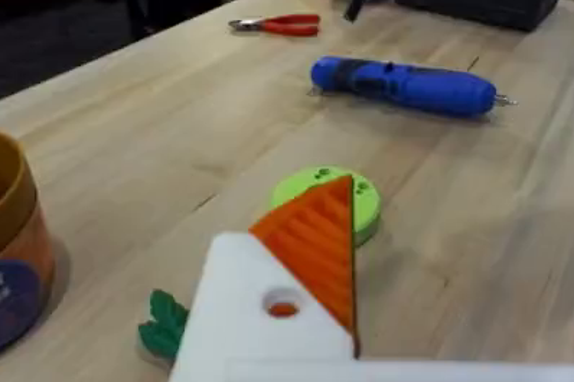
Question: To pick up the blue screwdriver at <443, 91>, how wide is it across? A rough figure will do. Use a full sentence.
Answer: Side to side, the width of the blue screwdriver at <443, 91> is about 4 centimetres.

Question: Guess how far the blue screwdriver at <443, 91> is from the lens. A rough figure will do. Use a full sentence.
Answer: The camera sees the blue screwdriver at <443, 91> at a depth of 55 centimetres.

